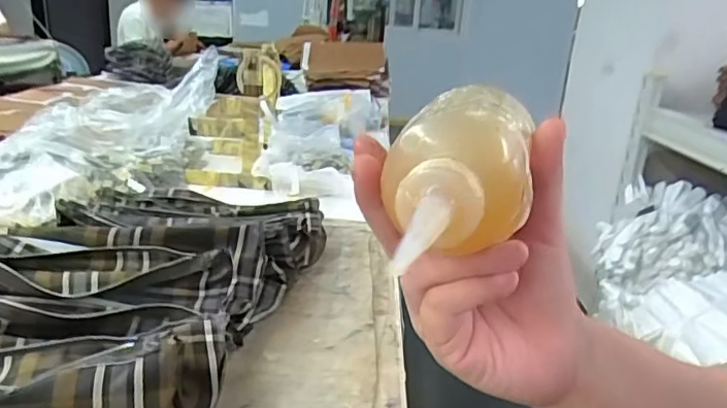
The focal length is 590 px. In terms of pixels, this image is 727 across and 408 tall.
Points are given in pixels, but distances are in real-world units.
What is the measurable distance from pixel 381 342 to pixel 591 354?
14.74 inches

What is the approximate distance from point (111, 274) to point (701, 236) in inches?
64.71

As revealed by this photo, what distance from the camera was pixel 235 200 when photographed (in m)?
1.18

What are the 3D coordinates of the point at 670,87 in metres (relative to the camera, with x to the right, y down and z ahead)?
(0.980, -0.370, 1.949)

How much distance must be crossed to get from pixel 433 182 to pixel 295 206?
2.436 feet

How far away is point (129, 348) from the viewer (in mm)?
439

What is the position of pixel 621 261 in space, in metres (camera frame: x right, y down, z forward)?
(0.790, 0.179, 1.840)

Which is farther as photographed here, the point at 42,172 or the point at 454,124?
the point at 42,172

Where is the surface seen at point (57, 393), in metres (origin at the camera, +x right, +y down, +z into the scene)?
(-0.213, 0.132, 0.402)

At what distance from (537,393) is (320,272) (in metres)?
0.55

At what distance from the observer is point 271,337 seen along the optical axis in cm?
64.0

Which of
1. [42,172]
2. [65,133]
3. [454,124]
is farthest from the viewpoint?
[65,133]

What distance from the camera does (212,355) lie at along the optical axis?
0.50m

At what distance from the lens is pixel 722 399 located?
0.33 metres

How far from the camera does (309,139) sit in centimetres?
130.4

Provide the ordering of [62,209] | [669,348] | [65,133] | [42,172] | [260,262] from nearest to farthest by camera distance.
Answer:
[260,262] < [62,209] < [42,172] < [65,133] < [669,348]

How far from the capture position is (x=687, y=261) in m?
1.69

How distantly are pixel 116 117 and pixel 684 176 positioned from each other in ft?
5.56

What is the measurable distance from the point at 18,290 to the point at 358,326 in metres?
0.35

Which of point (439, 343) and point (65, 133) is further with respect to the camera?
point (65, 133)

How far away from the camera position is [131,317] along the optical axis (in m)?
0.56

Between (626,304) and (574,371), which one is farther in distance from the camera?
(626,304)

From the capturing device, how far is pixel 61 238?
2.090ft
